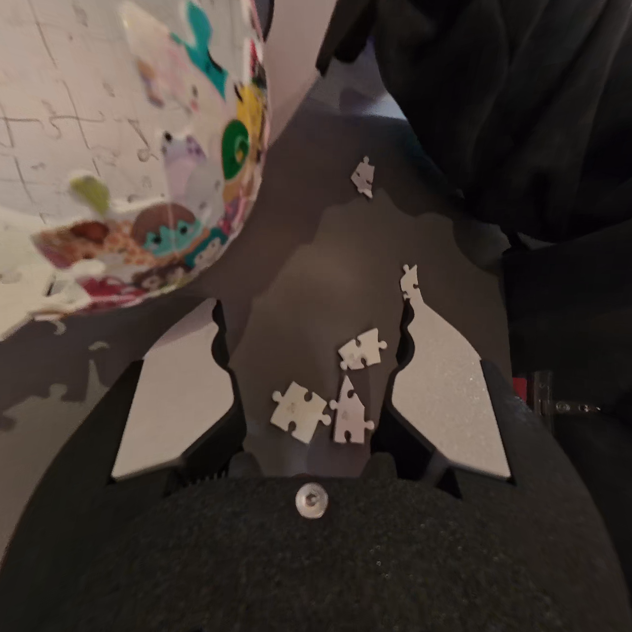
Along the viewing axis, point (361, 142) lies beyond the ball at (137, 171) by 214mm.
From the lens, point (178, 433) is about 64mm away.
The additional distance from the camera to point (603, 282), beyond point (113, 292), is 172mm.
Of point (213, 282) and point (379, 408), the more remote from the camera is point (379, 408).
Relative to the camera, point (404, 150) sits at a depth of 305mm.
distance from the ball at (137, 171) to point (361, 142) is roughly 272mm
